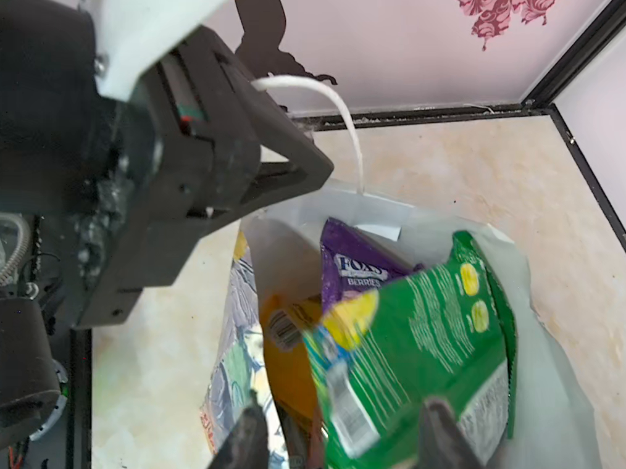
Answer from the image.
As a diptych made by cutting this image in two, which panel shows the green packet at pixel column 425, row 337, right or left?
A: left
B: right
B
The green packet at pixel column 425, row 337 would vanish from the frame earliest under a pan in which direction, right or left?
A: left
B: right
A
